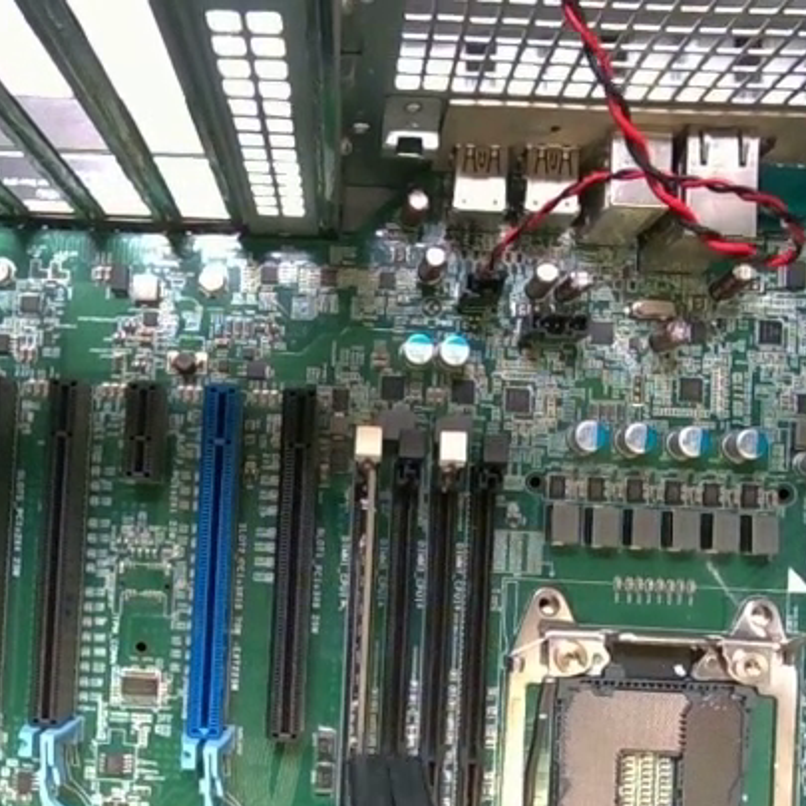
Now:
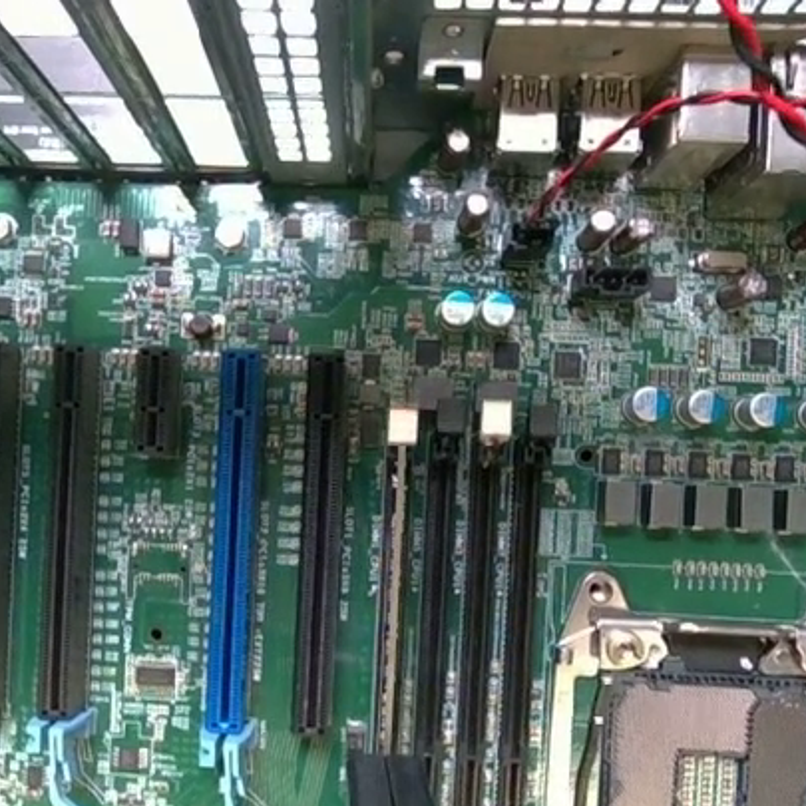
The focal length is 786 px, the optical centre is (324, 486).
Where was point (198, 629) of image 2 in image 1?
[180, 642]
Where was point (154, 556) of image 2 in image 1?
[139, 574]
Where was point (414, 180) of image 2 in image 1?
[380, 233]
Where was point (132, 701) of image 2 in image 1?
[117, 710]
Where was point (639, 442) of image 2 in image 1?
[582, 470]
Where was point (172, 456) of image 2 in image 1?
[157, 482]
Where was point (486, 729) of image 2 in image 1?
[446, 733]
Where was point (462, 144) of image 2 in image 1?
[422, 203]
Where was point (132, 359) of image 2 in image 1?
[121, 392]
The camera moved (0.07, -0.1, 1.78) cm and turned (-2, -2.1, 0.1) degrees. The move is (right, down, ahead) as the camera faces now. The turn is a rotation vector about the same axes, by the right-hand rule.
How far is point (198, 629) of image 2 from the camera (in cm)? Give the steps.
In image 1: (180, 642)
Lens distortion: small
Corrected for the turn = (180, 642) rotated by (2, 2.1, -0.1) degrees = (211, 613)
Disparity in y = 613 − 629 = -16 px
Pixels from centre = 613 − 486 = 127 px
Depth = (focal length × move down − pixels from centre × move ahead) ÷ disparity = (786 × (-0.1) − 127 × 1.78) ÷ (-16) = (-78.6 − 226.06) ÷ (-16) = -304.66 ÷ (-16) = 19.0 cm
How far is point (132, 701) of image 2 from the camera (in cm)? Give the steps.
In image 1: (117, 710)
Lens distortion: small
Corrected for the turn = (117, 710) rotated by (2, 2.1, -0.1) degrees = (150, 679)
Disparity in y = 679 − 701 = -22 px
Pixels from centre = 679 − 486 = 193 px
Depth = (focal length × move down − pixels from centre × move ahead) ÷ disparity = (786 × (-0.1) − 193 × 1.78) ÷ (-22) = (-78.6 − 343.54) ÷ (-22) = -422.14 ÷ (-22) = 19.2 cm
